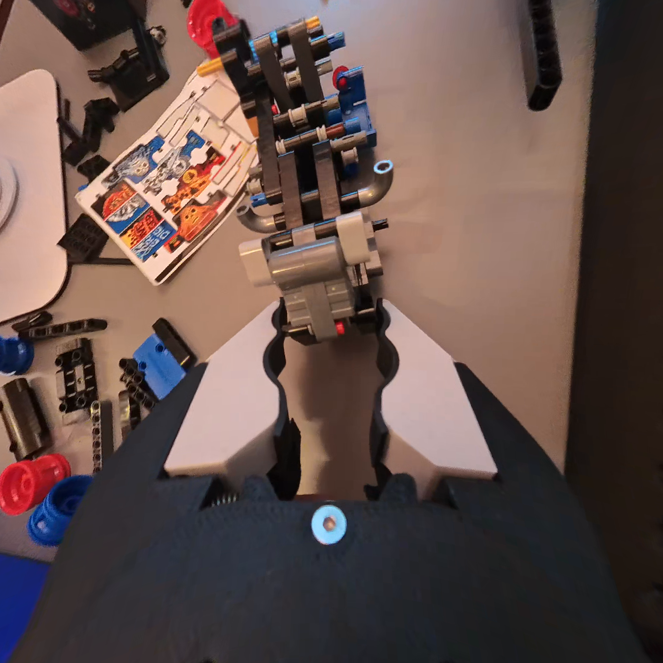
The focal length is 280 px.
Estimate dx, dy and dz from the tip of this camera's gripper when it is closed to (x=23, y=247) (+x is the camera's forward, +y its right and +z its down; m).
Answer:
(0.070, -0.245, -0.052)

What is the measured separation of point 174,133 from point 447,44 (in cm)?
19.4

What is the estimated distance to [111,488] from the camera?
0.191 feet

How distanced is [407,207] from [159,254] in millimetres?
167

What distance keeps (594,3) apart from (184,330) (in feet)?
1.008

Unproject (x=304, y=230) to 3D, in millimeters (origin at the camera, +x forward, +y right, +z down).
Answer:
(92, -9, -33)

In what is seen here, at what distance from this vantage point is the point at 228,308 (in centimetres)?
18.0

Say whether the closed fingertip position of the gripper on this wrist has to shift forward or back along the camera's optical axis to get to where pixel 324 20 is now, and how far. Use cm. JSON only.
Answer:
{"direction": "forward", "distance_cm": 4.2}

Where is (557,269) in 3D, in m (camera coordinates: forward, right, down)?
(0.142, 0.116, -0.032)

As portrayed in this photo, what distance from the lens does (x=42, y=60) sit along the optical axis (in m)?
0.255

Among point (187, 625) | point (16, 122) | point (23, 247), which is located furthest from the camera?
point (16, 122)

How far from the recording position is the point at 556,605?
4.1cm

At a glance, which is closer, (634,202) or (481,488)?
(481,488)

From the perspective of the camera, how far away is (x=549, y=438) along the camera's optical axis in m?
0.133

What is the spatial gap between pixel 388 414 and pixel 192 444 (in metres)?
0.049

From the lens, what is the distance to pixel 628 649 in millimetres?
40

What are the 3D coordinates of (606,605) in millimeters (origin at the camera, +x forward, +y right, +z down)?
(43, 43, 43)

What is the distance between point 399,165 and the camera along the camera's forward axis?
0.168 m

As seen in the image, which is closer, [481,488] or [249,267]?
[481,488]

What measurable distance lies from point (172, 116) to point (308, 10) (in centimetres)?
12.3

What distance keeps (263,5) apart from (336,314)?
0.879 ft

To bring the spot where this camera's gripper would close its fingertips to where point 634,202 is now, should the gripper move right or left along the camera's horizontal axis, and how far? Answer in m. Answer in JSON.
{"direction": "right", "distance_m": 0.136}

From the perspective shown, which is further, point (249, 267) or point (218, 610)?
point (249, 267)

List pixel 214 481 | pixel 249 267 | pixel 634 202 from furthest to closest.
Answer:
pixel 634 202 > pixel 249 267 > pixel 214 481

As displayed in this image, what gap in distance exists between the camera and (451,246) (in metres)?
0.155

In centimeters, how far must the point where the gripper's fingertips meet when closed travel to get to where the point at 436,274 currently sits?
6.1

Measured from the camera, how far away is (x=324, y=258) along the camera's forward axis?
3.33 inches
